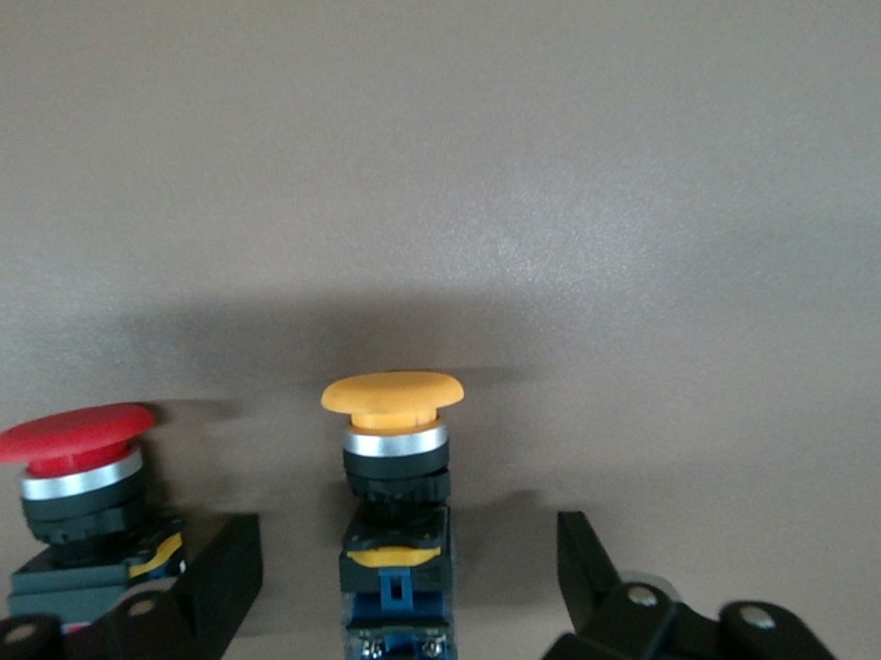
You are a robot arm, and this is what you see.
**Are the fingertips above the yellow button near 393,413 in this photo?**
no

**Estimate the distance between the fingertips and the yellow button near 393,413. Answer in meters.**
about 0.04 m

